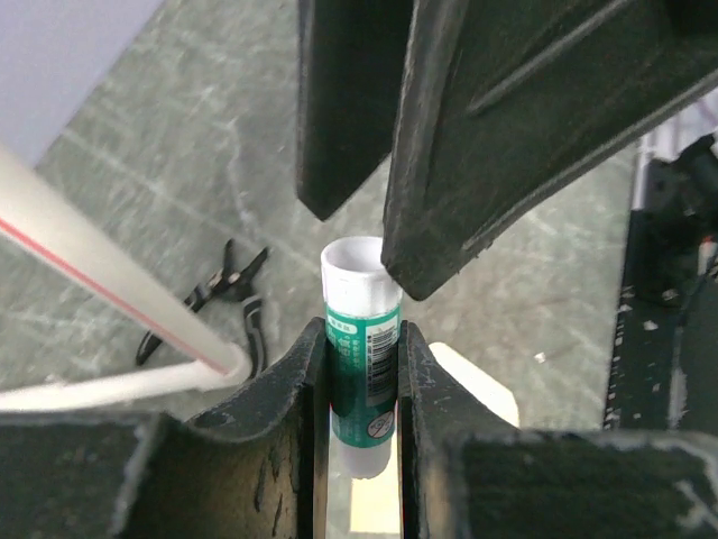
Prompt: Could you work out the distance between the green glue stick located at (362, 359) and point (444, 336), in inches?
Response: Around 16.3 inches

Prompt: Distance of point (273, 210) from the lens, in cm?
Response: Around 57.9 centimetres

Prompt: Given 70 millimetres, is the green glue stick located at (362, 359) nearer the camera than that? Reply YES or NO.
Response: NO

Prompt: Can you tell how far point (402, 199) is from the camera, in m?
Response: Around 0.086 metres

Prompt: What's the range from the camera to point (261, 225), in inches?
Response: Around 22.5 inches

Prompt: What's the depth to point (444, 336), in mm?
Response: Around 510 millimetres

